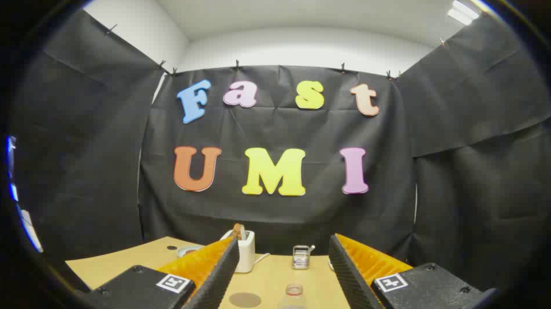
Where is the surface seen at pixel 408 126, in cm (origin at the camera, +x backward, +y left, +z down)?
(-104.2, -88.9, -23.1)

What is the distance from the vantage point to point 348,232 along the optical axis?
0.904 meters

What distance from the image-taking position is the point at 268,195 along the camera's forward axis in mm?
1009

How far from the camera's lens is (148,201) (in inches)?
42.74

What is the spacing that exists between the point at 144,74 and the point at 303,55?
5.454 ft

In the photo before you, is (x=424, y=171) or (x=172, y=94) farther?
(x=172, y=94)

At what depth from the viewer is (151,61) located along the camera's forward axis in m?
1.256

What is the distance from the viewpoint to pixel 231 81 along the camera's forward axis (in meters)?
1.360

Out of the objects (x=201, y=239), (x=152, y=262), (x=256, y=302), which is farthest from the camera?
(x=201, y=239)

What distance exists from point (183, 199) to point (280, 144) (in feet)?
2.353

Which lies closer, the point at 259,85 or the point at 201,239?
the point at 201,239

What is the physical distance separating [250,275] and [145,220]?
0.969 m

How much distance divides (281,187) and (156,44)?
2.822 metres

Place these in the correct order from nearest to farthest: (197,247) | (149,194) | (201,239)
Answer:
(197,247) → (201,239) → (149,194)

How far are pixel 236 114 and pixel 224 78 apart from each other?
0.452m

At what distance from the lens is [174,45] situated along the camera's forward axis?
2.203m

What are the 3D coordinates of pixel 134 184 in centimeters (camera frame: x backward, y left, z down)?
(-106.7, 101.9, 23.1)

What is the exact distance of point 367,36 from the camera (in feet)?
6.257

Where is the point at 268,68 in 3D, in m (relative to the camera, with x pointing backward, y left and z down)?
(-1.360, 0.059, -0.781)

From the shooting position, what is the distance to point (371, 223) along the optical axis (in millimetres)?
901

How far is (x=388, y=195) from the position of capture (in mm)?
936

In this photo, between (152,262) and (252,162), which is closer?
(152,262)

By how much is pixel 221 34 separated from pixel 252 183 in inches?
109.99
